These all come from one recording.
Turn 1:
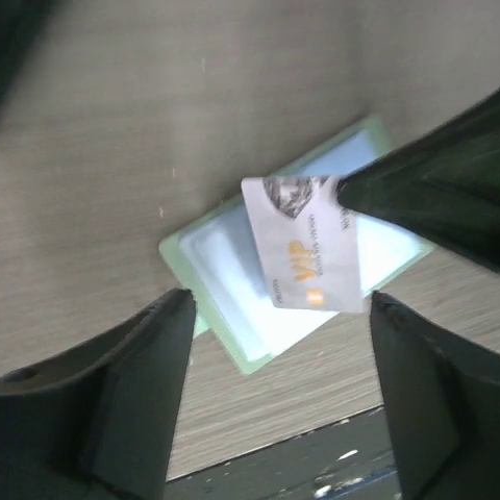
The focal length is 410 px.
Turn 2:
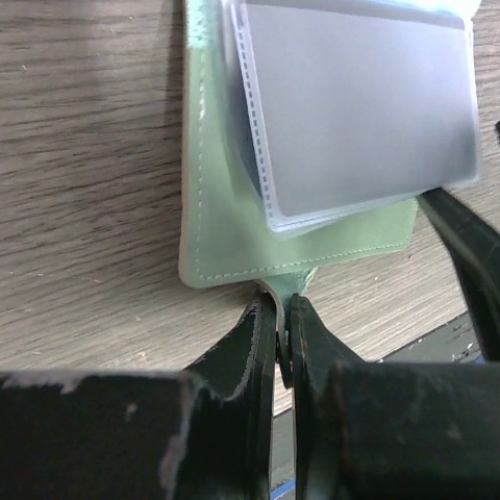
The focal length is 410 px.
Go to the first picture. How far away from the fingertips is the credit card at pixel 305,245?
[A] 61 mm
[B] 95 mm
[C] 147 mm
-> [A]
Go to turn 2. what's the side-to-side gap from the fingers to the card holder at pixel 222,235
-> 16 mm to the left
